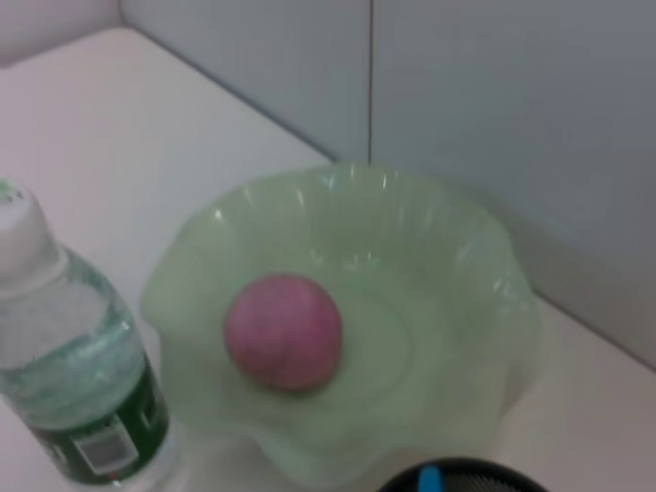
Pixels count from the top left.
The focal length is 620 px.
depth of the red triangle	red triangle not visible
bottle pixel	[71, 379]
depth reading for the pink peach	324mm
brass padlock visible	no
